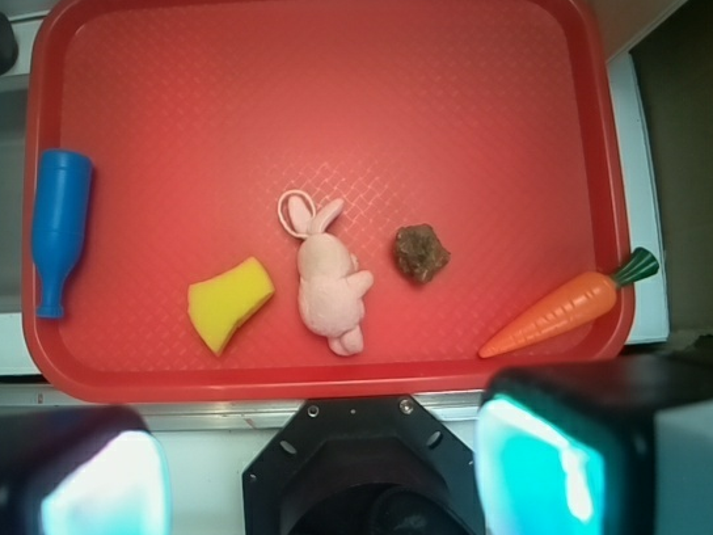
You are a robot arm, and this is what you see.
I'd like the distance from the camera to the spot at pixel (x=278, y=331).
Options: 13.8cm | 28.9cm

28.9cm

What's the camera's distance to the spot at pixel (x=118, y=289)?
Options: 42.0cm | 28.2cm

28.2cm

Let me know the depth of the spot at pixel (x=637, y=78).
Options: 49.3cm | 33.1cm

33.1cm

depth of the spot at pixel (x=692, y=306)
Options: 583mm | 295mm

295mm

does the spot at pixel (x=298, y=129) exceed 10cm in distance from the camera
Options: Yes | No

Yes

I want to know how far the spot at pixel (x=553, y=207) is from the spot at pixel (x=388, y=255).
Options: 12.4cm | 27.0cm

12.4cm

